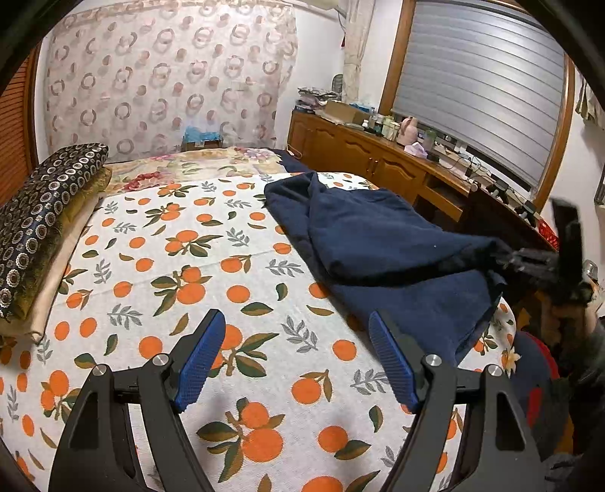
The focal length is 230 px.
The distance from the camera to point (321, 144) is one hundred eighty-five centimetres.
Between point (187, 265) and point (343, 223), the one that lies farther from the camera is point (343, 223).
Seen from the camera, point (134, 348) lies at a depth of fourteen centimetres.
As for point (287, 452) and point (159, 285), the farther away is point (159, 285).
The depth of point (413, 184) is one hundred twenty-five centimetres.
A string stretched from point (343, 223) to point (134, 348) would measure twenty-six centimetres.
The estimated distance from point (413, 184) to point (159, 285) is one hundred forty-two centimetres.
